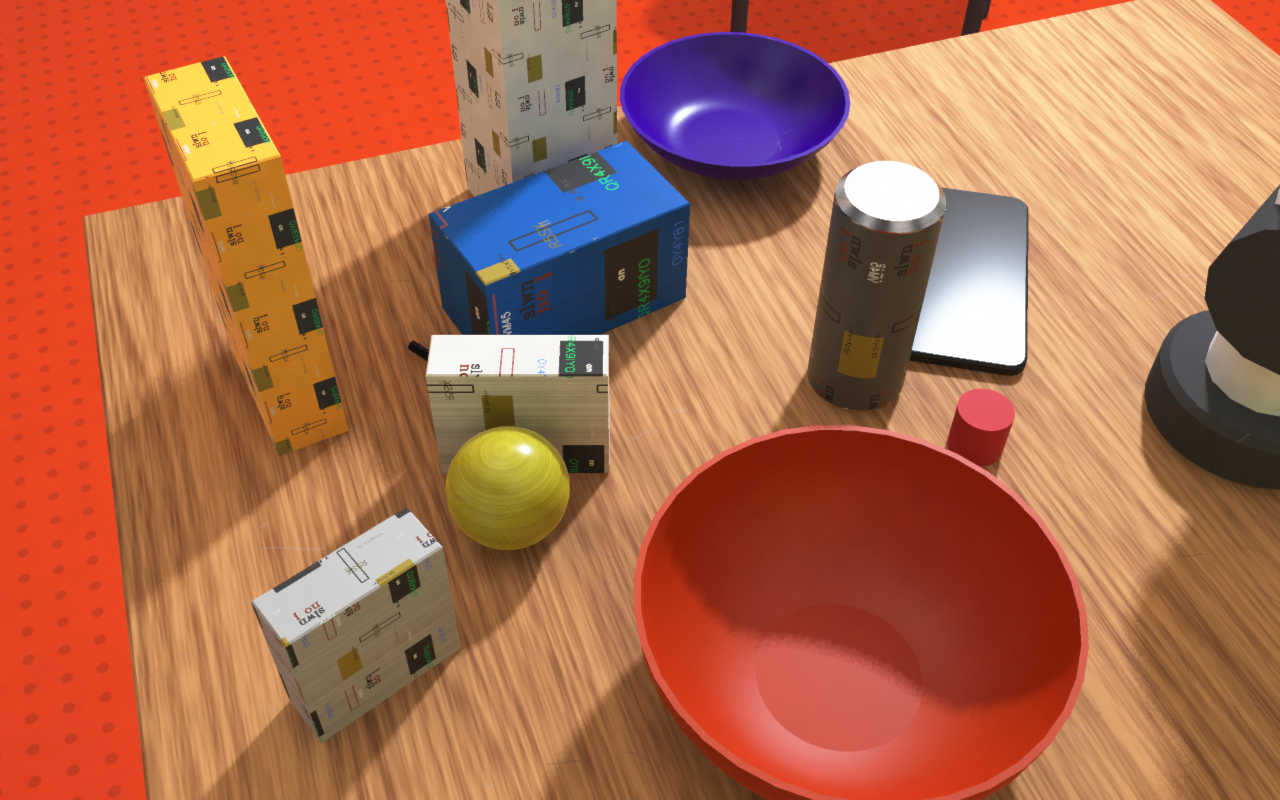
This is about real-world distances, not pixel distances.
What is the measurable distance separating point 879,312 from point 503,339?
18.7cm

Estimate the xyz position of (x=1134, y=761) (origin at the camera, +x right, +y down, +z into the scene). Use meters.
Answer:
(0.217, 0.158, 0.559)

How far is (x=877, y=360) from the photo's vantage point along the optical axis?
0.660 m

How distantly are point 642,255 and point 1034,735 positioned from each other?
0.328 meters

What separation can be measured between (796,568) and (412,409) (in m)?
0.227

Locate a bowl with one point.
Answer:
[859,618]

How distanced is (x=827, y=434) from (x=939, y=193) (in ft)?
0.421

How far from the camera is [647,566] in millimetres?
551

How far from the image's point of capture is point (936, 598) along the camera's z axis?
1.968 ft

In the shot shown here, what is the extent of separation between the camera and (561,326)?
70.9cm

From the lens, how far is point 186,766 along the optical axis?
0.554 m

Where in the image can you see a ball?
(507, 488)

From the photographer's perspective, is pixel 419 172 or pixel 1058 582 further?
pixel 419 172

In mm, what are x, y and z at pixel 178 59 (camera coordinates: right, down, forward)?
(-833, -614, 2305)

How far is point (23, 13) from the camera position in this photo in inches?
94.57

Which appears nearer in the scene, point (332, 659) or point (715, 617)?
point (332, 659)

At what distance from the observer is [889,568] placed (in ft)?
2.005

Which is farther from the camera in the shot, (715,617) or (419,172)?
(419,172)

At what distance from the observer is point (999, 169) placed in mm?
839
